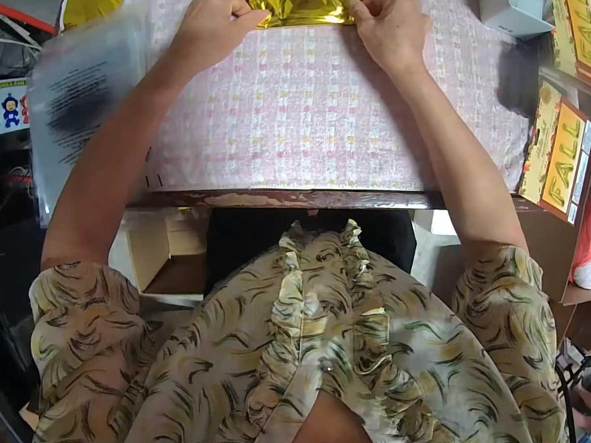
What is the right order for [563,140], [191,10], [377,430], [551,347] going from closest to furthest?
[377,430], [551,347], [191,10], [563,140]

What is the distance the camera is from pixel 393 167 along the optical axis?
0.351 metres

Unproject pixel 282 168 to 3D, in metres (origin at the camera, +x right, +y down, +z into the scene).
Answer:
(-0.016, -0.063, 0.351)

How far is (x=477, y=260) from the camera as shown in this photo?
11.35 inches

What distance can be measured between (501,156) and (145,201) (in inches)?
18.85

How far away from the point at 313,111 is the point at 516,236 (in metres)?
0.274

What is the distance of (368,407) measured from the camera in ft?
0.575

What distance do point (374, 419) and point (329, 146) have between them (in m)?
0.289

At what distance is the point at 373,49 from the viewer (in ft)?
0.912

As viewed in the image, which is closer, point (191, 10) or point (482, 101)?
point (191, 10)

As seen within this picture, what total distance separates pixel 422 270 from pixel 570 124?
0.916 metres

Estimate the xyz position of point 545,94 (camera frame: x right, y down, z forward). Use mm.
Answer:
(384, -196, 310)

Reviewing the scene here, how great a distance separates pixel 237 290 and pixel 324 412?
5.16 inches

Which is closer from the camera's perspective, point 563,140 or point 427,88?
point 427,88

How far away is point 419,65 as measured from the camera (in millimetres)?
262

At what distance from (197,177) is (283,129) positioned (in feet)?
0.390

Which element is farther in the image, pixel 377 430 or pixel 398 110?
pixel 398 110

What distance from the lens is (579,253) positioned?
644 mm

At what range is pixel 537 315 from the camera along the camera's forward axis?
0.205 metres

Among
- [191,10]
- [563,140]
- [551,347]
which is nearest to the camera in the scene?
[551,347]

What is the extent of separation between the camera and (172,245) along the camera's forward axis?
3.515 feet

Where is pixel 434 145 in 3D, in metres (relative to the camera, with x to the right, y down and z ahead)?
(0.149, -0.082, 0.293)

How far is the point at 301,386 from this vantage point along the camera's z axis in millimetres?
191
